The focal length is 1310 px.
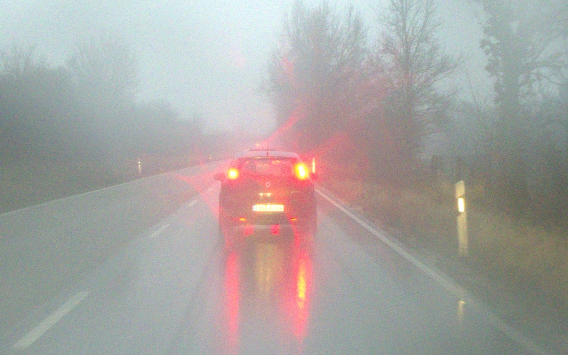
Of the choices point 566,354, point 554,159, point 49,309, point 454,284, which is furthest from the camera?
point 554,159

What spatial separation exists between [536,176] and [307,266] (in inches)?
342

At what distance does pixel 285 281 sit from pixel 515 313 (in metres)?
9.19

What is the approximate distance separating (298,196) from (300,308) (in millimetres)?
1792

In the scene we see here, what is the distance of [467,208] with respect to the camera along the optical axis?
1838 cm

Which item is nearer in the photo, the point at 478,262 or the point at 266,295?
the point at 478,262

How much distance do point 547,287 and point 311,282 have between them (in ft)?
23.9

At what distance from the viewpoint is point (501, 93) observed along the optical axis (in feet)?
94.8

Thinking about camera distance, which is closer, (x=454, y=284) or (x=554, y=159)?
(x=454, y=284)

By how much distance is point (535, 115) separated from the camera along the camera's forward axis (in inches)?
1156

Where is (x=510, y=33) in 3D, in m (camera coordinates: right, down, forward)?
(4.89, -3.09, 28.33)

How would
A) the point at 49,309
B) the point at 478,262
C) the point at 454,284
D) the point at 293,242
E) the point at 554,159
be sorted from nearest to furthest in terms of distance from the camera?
the point at 49,309, the point at 454,284, the point at 478,262, the point at 293,242, the point at 554,159

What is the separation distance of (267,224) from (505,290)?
22.6 ft

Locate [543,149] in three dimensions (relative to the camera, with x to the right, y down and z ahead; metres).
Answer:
(5.38, -0.56, 27.25)

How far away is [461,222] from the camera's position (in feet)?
60.3

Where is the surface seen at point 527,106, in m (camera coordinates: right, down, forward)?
(5.30, -1.53, 28.57)

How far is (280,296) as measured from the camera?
21120mm

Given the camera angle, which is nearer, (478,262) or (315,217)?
(478,262)

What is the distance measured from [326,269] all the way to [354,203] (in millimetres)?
1137

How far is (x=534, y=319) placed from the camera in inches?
483

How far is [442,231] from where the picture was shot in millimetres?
18492

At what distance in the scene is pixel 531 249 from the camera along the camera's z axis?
1750cm

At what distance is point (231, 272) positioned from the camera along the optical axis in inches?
834
